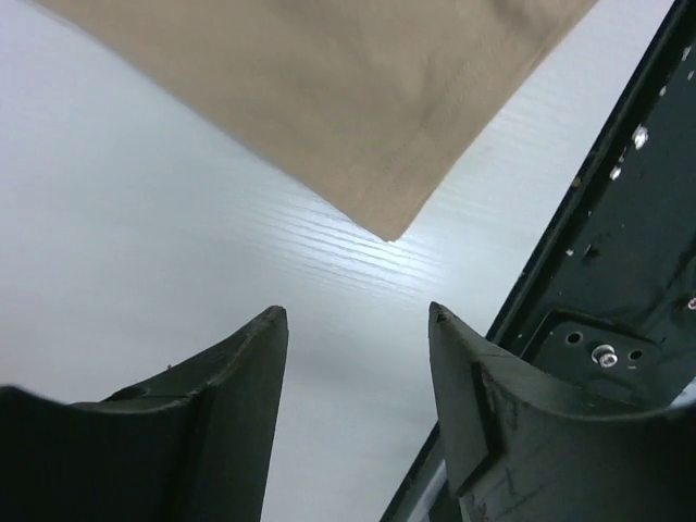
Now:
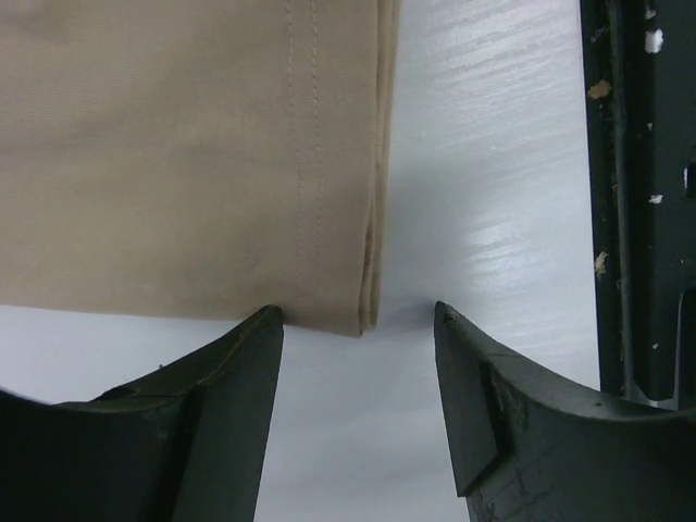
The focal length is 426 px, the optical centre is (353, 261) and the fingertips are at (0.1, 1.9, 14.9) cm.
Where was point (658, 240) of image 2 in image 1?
[557, 276]
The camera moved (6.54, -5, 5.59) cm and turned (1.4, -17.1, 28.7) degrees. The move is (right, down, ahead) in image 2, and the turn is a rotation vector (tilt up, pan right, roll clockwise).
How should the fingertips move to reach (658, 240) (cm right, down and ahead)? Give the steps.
Same point in image 1: (557, 276)
Lens distortion: small
Without the rotation = (557, 276) rotated by (-1.4, 17.1, -28.7) degrees = (718, 133)
Parallax in y = 133 − 240 = -107 px
Pixels from centre = 133 − 261 = -128 px
Depth = (focal length × move down − pixels from centre × move ahead) ÷ parallax = (426 × (-5) − (-128) × 5.59) ÷ (-107) = (-2130 − (-715.52)) ÷ (-107) = -1414.48 ÷ (-107) = 13.2 cm
Right of the camera ≈ 9.6 cm
Down from the camera ≈ -0.7 cm
From the fingertips = (right, down, depth) − fingertips = (9.6, -0.7, 13.2) − (0.1, 1.9, 14.9) = (9.5, -2.6, -1.7) cm
Between the fingers? no
